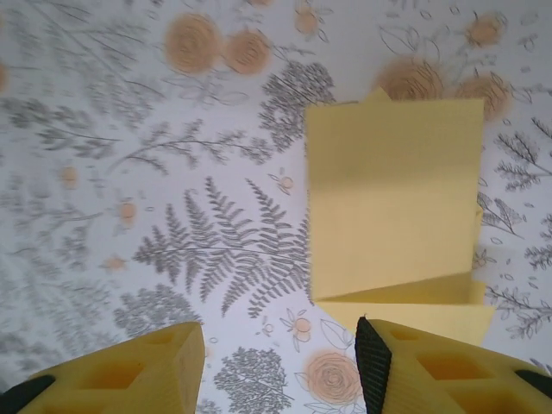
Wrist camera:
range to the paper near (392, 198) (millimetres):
200
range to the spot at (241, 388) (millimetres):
252
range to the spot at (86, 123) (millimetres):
255
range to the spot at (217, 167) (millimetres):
236
